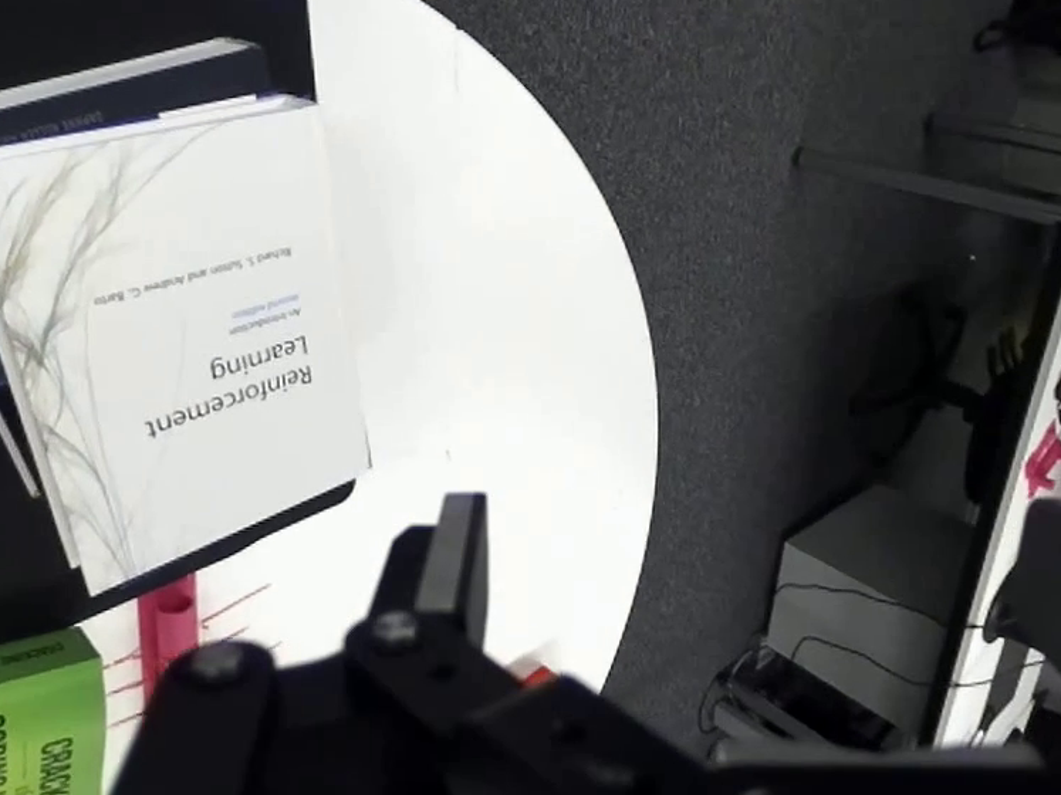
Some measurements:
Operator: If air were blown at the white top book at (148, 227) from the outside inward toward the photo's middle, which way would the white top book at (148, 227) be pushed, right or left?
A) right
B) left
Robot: A) right
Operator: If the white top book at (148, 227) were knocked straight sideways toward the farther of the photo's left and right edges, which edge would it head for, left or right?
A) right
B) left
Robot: A) right
